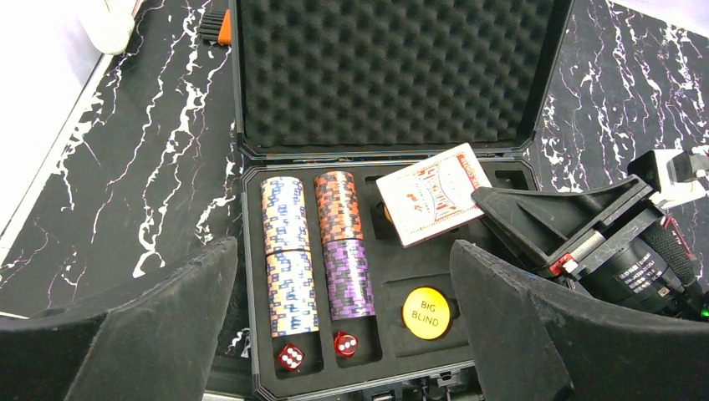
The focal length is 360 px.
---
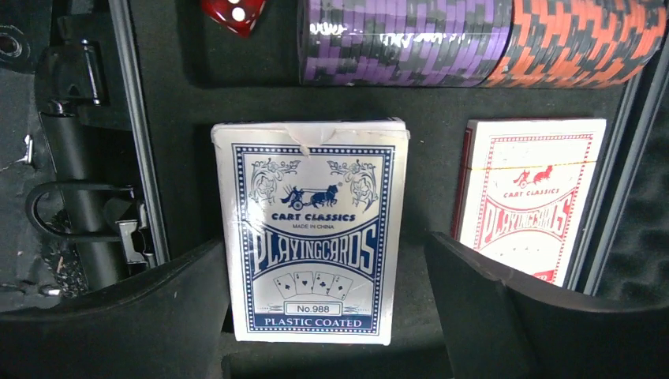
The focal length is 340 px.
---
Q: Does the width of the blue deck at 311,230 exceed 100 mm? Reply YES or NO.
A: NO
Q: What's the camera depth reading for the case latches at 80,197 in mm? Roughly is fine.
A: Approx. 148 mm
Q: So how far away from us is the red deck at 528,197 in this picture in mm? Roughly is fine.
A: Approx. 152 mm
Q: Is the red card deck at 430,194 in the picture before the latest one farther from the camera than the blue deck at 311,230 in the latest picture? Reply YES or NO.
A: YES
